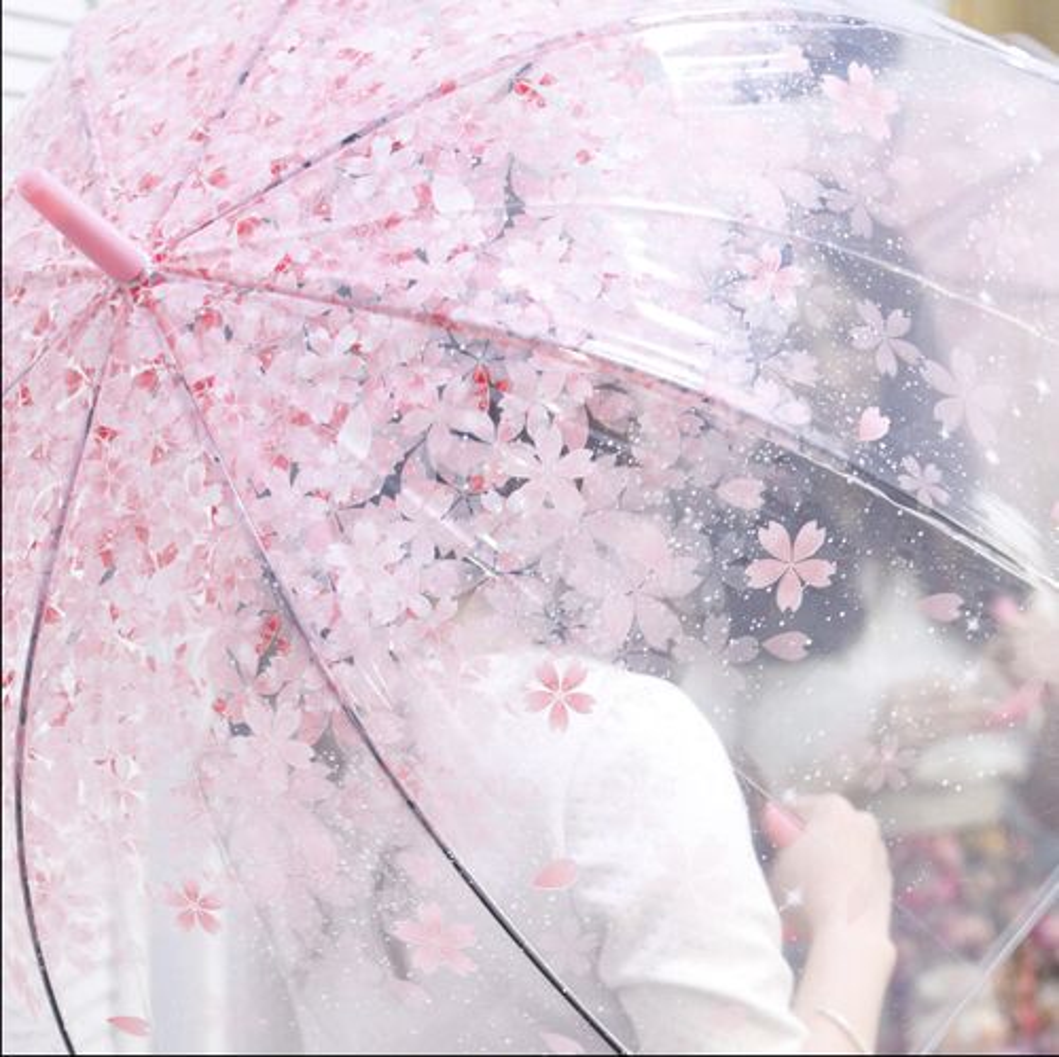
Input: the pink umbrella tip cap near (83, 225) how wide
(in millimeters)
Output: 18
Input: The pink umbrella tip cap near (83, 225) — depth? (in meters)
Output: 1.023
